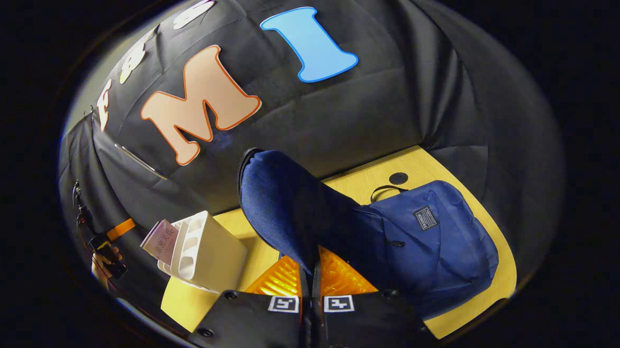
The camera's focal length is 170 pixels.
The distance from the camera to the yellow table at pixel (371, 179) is 46.8 cm.
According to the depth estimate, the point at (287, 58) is 32.8 cm from the camera.
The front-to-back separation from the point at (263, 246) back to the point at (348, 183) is 7.6 cm.
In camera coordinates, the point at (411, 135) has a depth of 46.0 cm.
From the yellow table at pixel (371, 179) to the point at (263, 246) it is 37.6 cm.
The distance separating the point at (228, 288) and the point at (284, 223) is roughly 39.0 cm.
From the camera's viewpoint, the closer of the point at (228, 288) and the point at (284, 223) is the point at (284, 223).
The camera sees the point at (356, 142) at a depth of 47.3 cm.
